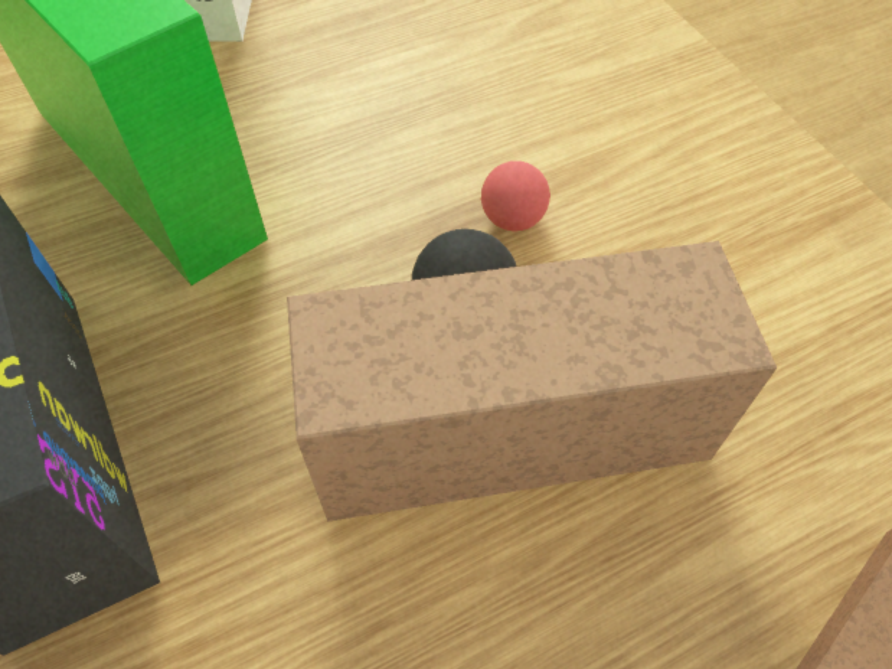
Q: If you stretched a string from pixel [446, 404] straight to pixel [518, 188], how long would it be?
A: 13.3 cm
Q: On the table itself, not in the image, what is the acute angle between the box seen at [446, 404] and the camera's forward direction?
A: 81°
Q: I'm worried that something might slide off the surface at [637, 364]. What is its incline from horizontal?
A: 0°
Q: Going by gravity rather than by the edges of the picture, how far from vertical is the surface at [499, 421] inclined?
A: 0°
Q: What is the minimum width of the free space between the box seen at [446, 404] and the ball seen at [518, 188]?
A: 6.3 cm
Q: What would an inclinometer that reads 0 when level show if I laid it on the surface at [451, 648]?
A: 0°
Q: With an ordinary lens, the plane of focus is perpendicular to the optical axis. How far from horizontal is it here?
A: 33°
